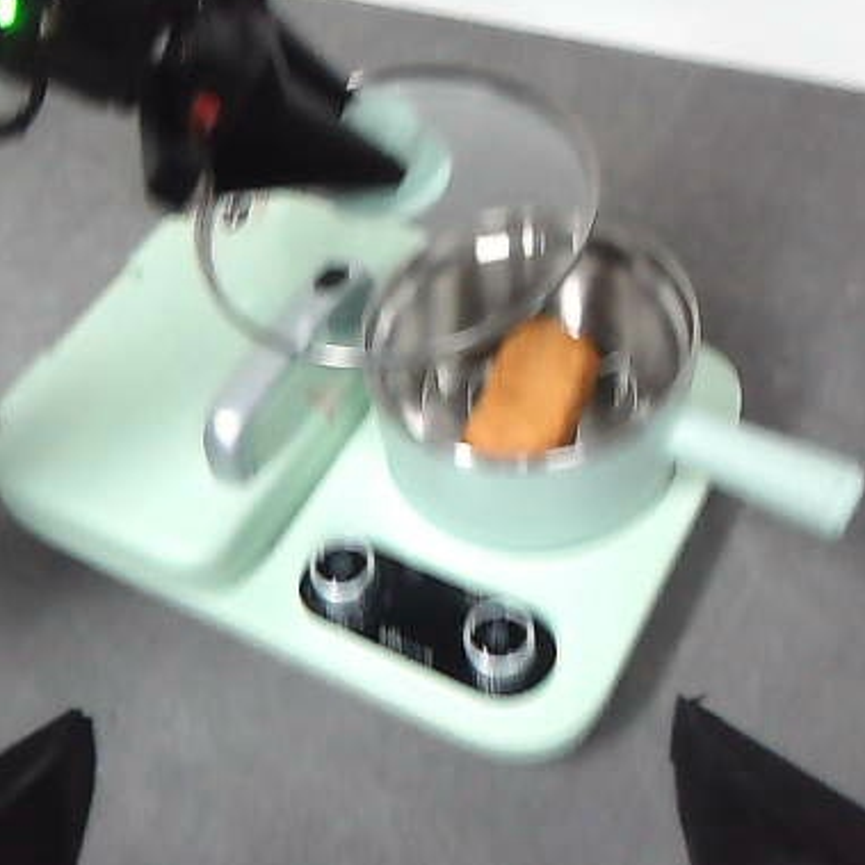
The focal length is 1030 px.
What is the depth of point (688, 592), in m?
0.55
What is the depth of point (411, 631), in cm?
49.8
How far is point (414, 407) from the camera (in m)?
0.50
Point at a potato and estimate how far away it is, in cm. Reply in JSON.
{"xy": [530, 386], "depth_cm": 46.4}
